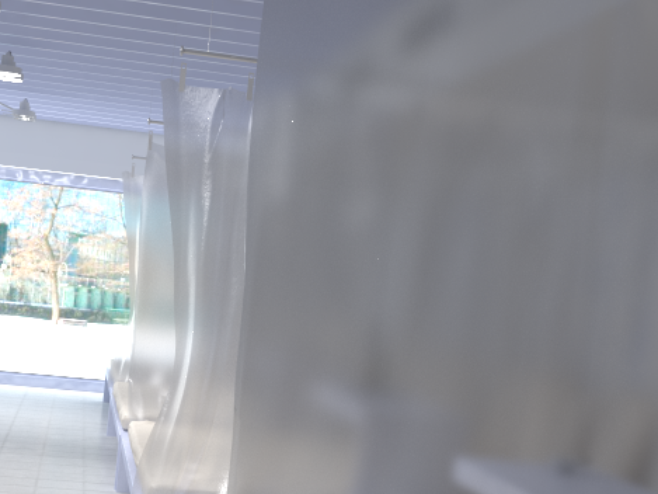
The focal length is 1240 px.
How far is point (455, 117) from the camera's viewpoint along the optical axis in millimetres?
2349

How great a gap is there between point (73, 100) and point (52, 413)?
251 cm

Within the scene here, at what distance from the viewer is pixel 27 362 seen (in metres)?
13.1

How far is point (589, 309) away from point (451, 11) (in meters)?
0.62

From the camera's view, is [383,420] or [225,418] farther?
[225,418]

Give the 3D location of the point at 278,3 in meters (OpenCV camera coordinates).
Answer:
(-0.09, -0.43, 2.27)

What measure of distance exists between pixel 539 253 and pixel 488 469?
1.38 ft

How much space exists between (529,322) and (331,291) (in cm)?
39

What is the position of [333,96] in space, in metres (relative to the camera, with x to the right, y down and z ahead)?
(0.01, -0.27, 2.27)

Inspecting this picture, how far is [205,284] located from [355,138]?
2.20m

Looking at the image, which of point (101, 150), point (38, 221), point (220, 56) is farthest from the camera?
point (38, 221)

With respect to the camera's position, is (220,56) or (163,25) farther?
(163,25)

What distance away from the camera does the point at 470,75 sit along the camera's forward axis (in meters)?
2.36

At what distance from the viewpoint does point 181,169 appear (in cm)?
448

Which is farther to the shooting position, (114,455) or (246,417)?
(114,455)

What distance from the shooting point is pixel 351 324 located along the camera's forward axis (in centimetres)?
229

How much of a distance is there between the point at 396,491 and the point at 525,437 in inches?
10.8

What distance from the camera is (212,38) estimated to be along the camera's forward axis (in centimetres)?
677

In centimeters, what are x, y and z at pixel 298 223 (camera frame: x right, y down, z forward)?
(-6, -4, 226)

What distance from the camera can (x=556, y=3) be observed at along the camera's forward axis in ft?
7.86

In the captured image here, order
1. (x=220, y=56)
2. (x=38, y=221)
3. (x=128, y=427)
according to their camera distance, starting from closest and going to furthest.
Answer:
(x=220, y=56)
(x=128, y=427)
(x=38, y=221)

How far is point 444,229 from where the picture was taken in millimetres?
2342

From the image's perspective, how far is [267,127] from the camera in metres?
2.25
